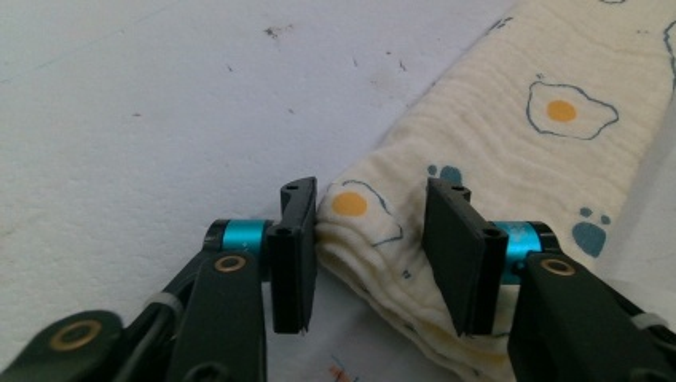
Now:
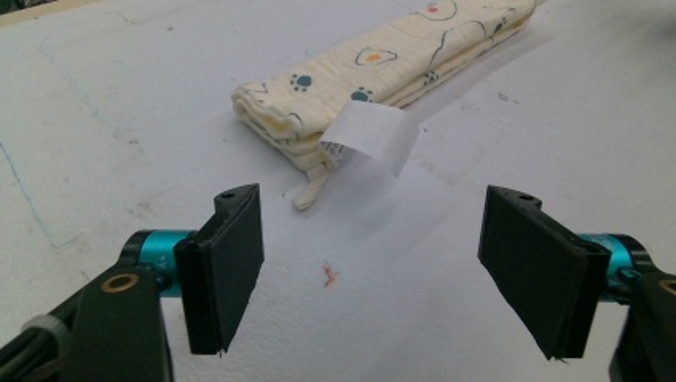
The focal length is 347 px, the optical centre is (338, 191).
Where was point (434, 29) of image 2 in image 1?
out of view
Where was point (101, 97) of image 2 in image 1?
out of view
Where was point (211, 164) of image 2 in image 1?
[113, 165]
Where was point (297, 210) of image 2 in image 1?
hidden
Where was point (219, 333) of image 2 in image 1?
on the gripper
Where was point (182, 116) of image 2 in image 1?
[53, 66]
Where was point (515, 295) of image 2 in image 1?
on the gripper
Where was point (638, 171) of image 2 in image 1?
out of view
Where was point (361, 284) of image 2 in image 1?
out of view
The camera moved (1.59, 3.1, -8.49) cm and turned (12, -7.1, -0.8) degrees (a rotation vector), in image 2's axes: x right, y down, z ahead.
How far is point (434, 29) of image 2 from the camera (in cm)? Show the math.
In image 1: out of view, so can't triangulate
Depth ≈ 26.8 cm
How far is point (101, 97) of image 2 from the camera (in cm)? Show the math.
In image 1: out of view, so can't triangulate
Depth ≈ 24.2 cm
